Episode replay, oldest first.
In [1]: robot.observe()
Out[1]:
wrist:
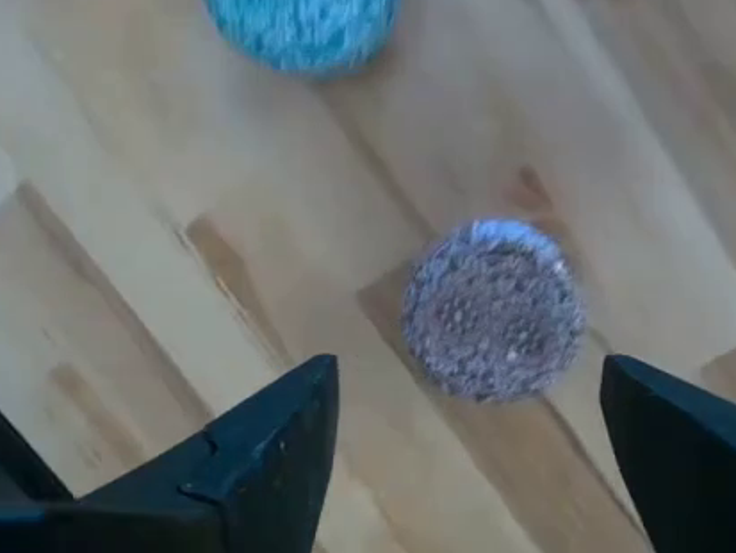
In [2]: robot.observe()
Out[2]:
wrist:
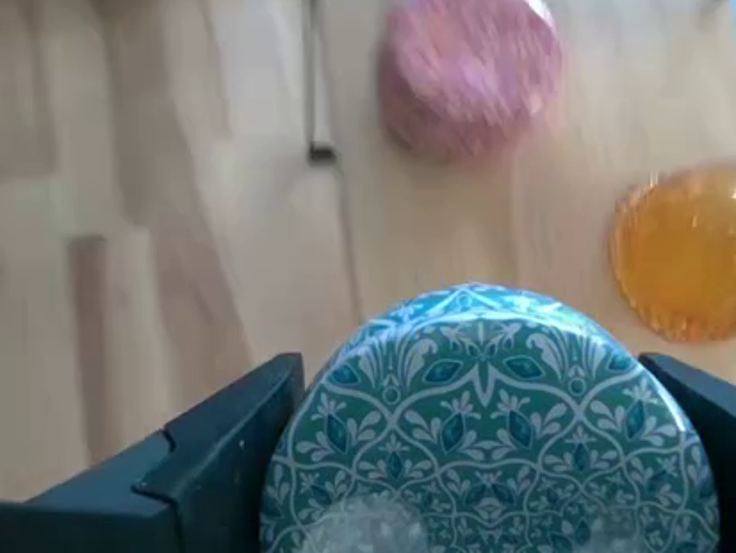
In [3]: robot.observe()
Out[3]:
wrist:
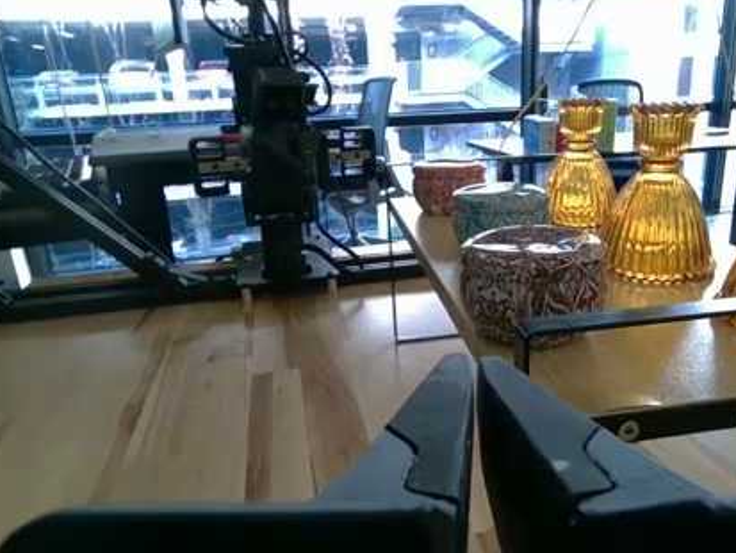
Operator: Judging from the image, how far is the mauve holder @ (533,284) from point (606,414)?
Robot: 5.4 cm
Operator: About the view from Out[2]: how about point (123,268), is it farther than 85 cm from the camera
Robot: No
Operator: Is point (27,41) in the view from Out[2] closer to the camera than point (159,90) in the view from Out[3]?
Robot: Yes
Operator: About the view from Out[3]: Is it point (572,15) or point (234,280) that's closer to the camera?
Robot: Point (234,280)
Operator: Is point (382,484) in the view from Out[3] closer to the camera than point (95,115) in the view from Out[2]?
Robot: Yes
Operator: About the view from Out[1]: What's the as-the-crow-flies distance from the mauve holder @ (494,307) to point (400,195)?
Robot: 6.3 cm
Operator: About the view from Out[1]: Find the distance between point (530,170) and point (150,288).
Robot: 16.9 cm
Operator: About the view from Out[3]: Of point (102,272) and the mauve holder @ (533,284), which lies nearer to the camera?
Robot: The mauve holder @ (533,284)
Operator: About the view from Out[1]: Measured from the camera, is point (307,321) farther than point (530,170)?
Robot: Yes
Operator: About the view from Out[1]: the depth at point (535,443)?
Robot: 23.8 cm
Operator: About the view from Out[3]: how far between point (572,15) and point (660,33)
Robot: 60.5 cm
